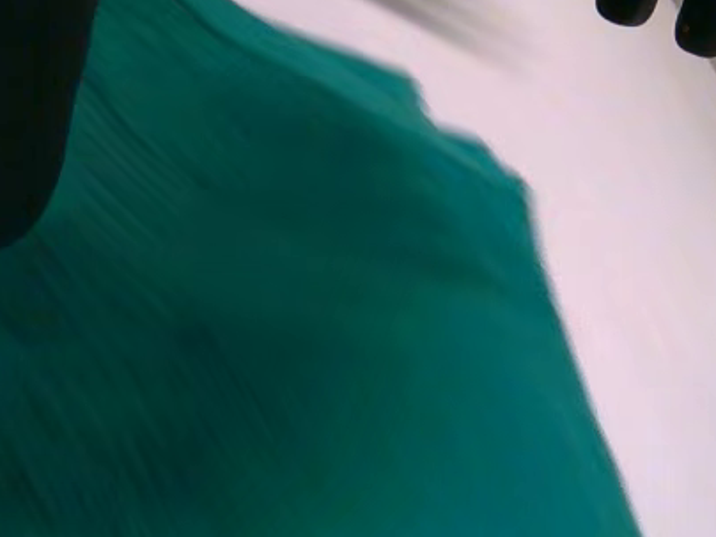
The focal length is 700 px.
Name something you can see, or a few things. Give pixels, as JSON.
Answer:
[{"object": "towel", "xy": [296, 415]}]

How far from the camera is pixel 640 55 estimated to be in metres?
0.585

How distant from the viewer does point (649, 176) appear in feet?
1.482

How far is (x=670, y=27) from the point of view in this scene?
714 mm

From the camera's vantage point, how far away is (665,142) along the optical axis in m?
0.502

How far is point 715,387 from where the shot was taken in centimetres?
35.9

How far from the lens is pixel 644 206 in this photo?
420 millimetres

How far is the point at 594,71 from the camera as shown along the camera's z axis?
1.613 ft
